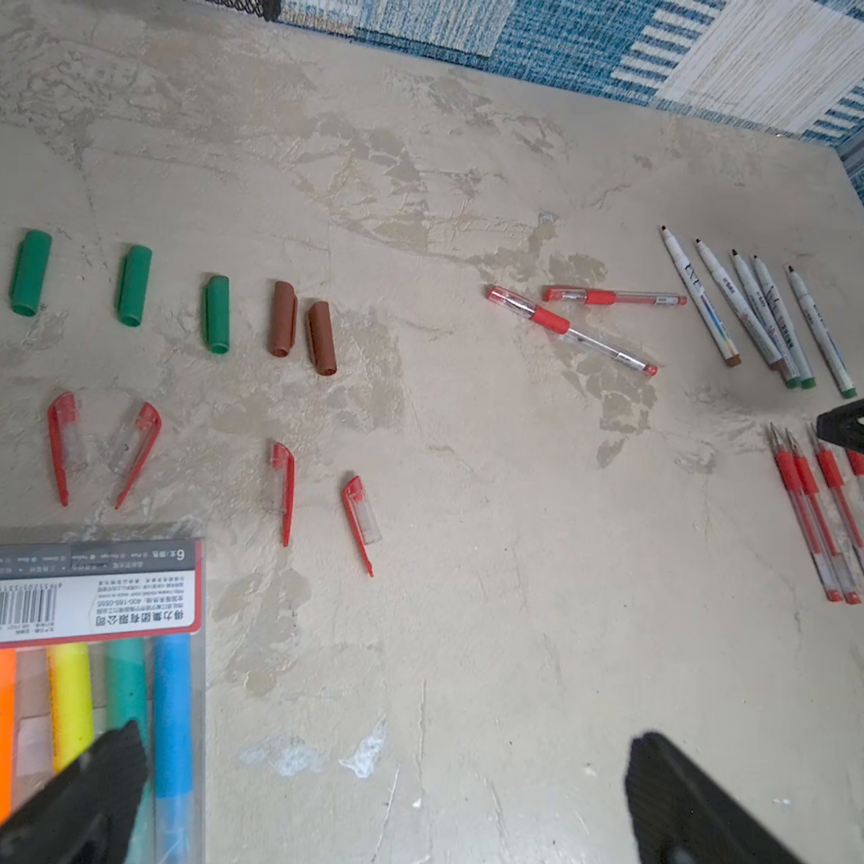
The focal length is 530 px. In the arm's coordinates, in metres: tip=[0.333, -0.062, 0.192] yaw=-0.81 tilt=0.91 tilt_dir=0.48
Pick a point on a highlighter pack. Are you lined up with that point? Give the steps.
Highlighter pack: pixel (81, 699)
Going straight down, the gripper lands at: (261, 723)
Gap right in the image ≈ -0.074 m
Gap up in the image ≈ 0.009 m
Image right, in the arm's axes = (cos(yaw), sin(yaw)) = (cos(-0.81), sin(-0.81)) = (0.689, -0.724)
Image up, in the arm's axes = (-sin(yaw), cos(yaw)) = (0.724, 0.689)
Move = gap right * image right + gap up * image up = -0.074 * (0.689, -0.724) + 0.009 * (0.724, 0.689) = (-0.044, 0.060) m
New position = tip + move = (0.333, -0.062) + (-0.044, 0.060) = (0.289, -0.002) m
Distance to move = sqrt((-0.044)^2 + 0.060^2) = 0.074 m
Lined up (within 0.02 m)? 0.074 >= 0.02, so no
